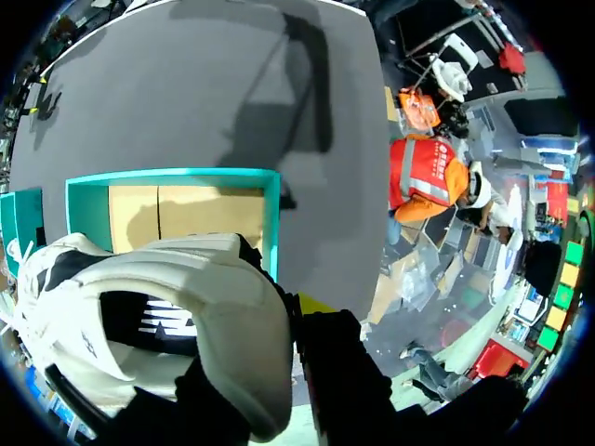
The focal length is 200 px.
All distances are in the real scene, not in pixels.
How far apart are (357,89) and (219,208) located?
0.410 metres

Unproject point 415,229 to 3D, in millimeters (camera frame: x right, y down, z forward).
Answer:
(928, 59, 1237)

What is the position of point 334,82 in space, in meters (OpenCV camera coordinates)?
(0.103, -0.316, 0.358)

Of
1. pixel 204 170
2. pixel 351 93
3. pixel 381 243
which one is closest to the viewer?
pixel 204 170

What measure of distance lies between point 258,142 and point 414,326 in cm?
240.8

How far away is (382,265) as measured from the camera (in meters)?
1.363

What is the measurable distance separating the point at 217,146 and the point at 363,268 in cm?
42.0

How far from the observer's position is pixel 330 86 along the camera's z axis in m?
0.359

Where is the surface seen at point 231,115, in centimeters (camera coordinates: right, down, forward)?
(-11.1, -20.6, 33.4)

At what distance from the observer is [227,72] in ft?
1.030

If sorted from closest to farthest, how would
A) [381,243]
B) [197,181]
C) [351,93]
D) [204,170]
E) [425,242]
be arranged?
[204,170] → [197,181] → [351,93] → [381,243] → [425,242]

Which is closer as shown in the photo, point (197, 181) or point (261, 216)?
point (197, 181)

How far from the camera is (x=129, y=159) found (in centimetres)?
30.2

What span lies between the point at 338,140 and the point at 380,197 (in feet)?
0.530

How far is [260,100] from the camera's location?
0.339 metres

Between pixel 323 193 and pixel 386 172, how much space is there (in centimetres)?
17.1

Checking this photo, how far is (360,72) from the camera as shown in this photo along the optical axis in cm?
36.5

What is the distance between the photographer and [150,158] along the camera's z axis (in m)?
0.313

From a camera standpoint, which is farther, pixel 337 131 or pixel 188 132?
pixel 337 131

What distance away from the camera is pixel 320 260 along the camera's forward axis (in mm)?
413

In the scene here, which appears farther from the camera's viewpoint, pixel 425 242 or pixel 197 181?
pixel 425 242

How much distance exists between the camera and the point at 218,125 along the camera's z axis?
332 mm

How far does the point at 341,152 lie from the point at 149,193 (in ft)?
1.318
